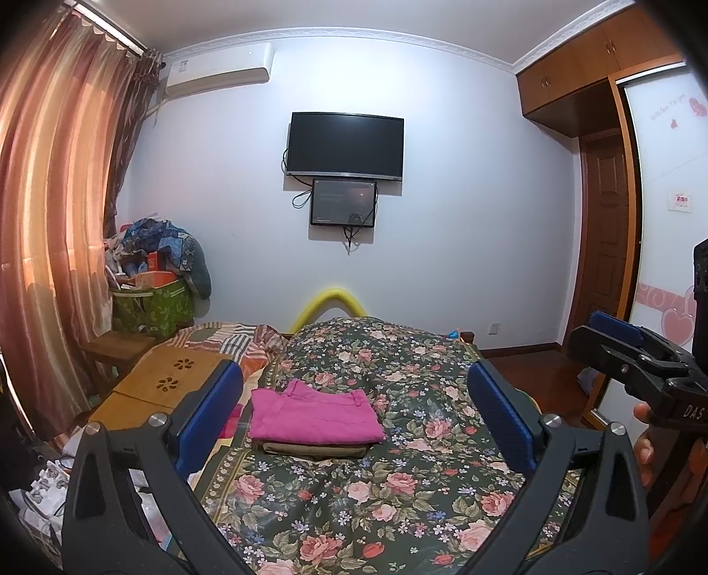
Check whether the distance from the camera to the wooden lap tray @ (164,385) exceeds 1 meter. no
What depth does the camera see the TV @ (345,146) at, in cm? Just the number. 153.8
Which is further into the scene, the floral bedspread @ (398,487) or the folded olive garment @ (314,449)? folded olive garment
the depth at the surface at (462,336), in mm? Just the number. 1246
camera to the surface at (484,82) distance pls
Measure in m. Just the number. 1.544
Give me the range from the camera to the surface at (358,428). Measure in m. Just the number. 0.485
